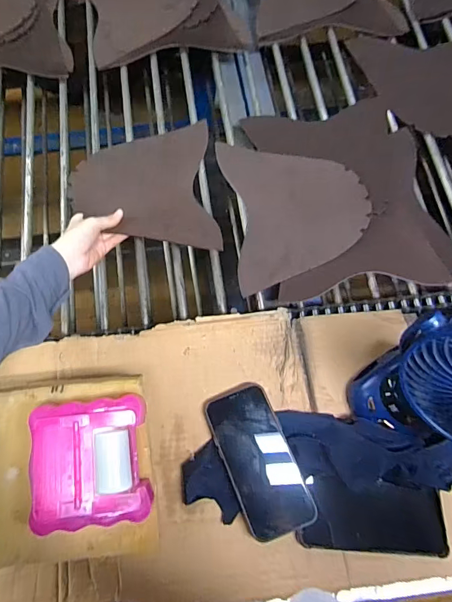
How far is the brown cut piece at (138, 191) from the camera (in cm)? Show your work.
Opposite edges: (73, 211), (206, 211)
Physical size parallel to the image plane ≈ 20.9 cm
Apparent size = 206 − 73 = 133 px
Focal length ≈ 380 px
Depth = focal length × physical size / apparent size = 380 × 20.9 / 133 = 59.7 cm
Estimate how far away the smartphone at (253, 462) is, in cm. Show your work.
Opposite edges: (226, 390), (289, 534)
Physical size parallel to the image plane ≈ 19.1 cm
Apparent size = √((289 − 226)² + (534 − 390)²) = 157 px
Depth = focal length × physical size / apparent size = 380 × 19.1 / 157 = 46.2 cm
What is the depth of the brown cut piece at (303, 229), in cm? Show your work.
Opposite edges: (230, 185), (364, 185)
Physical size parallel to the image plane ≈ 21.1 cm
Apparent size = 364 − 230 = 134 px
Depth = focal length × physical size / apparent size = 380 × 21.1 / 134 = 59.8 cm
